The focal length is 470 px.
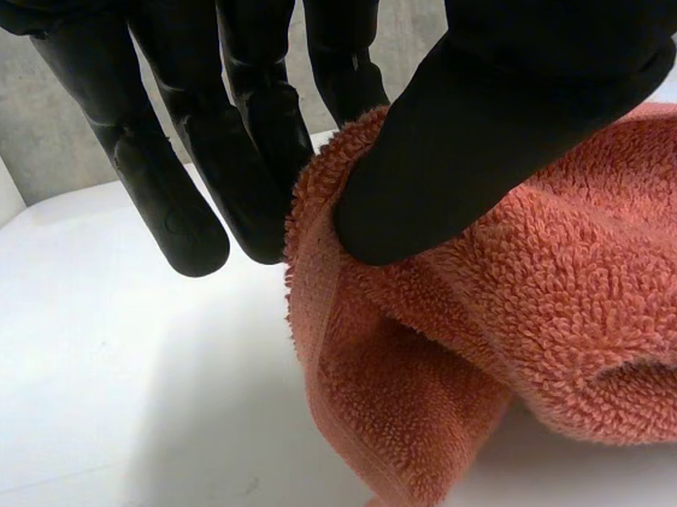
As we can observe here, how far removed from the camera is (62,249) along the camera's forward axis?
444mm

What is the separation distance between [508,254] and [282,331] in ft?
0.501

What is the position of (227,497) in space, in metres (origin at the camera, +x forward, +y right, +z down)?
(0.158, -0.038, 0.084)

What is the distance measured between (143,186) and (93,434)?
0.140 m

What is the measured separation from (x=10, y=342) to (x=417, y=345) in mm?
287

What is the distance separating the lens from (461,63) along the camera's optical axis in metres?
0.067

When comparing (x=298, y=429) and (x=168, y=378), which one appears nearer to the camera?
(x=298, y=429)

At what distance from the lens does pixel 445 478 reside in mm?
125

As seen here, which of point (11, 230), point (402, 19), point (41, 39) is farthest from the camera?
point (402, 19)

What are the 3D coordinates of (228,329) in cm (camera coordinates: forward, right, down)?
(25.6, -6.1, 4.2)

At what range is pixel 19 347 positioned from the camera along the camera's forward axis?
288 mm

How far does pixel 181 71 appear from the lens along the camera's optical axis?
0.399 feet

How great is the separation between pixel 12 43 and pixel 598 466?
72.1 cm

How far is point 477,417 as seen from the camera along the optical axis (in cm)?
13.8

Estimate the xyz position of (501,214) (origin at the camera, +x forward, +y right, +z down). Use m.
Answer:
(0.115, 0.039, -0.009)

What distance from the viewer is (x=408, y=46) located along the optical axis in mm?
660

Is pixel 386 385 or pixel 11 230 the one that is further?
pixel 11 230

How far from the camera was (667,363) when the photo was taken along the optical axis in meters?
0.122

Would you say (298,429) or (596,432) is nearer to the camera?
(596,432)

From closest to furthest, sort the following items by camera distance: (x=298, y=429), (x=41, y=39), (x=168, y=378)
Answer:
(x=41, y=39), (x=298, y=429), (x=168, y=378)

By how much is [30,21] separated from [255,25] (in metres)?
0.058

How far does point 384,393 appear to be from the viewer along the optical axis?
125mm

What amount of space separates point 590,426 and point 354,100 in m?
0.116
